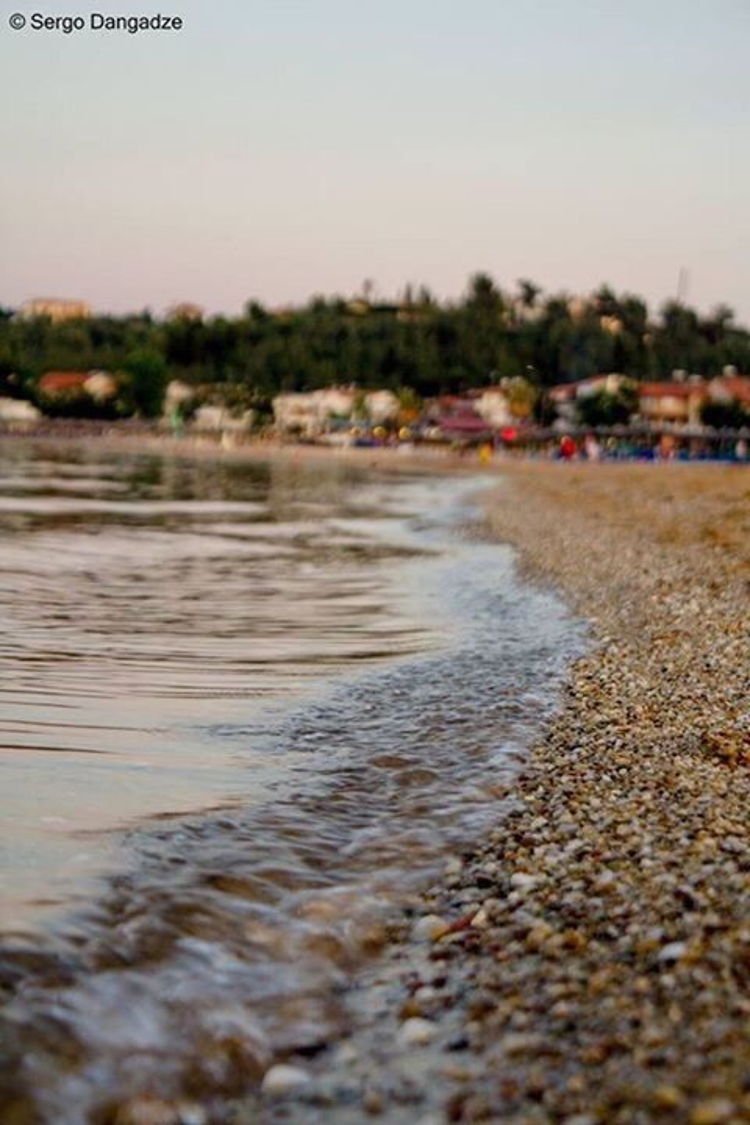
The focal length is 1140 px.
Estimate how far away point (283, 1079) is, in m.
3.22
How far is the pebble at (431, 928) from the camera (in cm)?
418.4
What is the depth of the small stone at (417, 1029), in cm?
338.9
